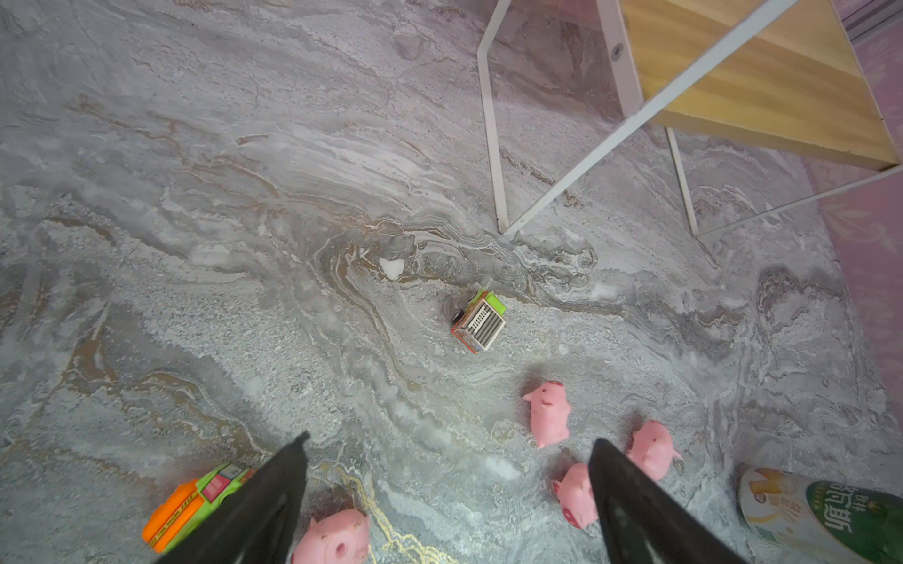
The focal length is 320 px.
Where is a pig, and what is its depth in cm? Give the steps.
Pixel: (550, 408)
Edge pixels: (530, 419), (570, 406)
Size in the image = sqrt((570 - 530)**2 + (419 - 406)**2) = 42 px
Actual size ~ 3.3 cm
Distance = focal length * actual size / size in the image = 320 * 3.3 / 42 = 25.1 cm
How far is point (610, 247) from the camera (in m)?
0.357
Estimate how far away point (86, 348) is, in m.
0.193
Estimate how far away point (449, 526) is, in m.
0.238
